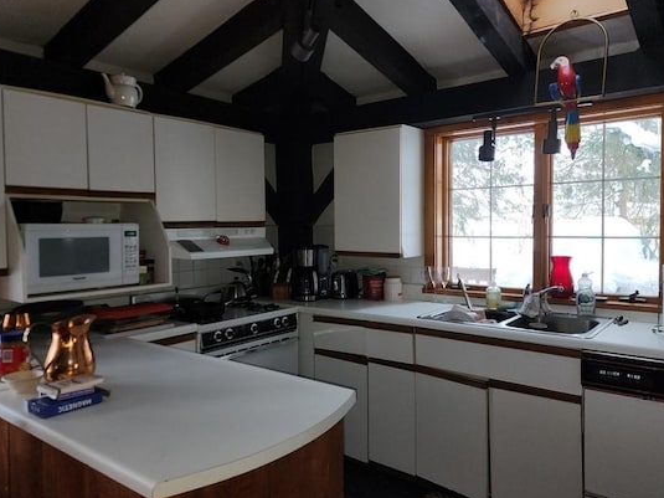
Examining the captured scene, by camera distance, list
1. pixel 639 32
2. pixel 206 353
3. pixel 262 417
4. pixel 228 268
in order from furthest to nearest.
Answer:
pixel 228 268
pixel 206 353
pixel 639 32
pixel 262 417

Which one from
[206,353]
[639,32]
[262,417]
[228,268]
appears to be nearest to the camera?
[262,417]

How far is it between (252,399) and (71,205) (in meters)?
1.85

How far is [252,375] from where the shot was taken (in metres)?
1.84

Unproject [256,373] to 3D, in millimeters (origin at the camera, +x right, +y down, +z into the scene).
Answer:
(-277, 455, 1871)

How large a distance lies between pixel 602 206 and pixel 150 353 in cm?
244

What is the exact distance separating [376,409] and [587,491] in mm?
1108

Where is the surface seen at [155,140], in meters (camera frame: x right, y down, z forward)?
(-0.97, -0.60, 2.80)

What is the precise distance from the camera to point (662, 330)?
2296 millimetres

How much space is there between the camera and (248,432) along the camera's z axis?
135 cm

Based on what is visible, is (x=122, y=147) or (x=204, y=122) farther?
(x=204, y=122)

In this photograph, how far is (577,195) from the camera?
2851 mm

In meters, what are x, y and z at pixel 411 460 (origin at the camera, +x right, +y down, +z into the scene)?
(0.43, 1.14, 2.76)

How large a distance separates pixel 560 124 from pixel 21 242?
279 centimetres

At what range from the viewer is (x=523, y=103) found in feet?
8.97

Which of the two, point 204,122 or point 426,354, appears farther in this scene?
point 204,122

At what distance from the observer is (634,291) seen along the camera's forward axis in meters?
2.67

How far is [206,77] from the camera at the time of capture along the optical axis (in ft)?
9.85

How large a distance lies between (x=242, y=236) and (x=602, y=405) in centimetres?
224

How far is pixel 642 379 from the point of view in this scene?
2.03 meters

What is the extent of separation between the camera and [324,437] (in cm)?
147

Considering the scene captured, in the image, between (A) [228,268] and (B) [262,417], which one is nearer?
(B) [262,417]

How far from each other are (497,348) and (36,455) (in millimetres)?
1899
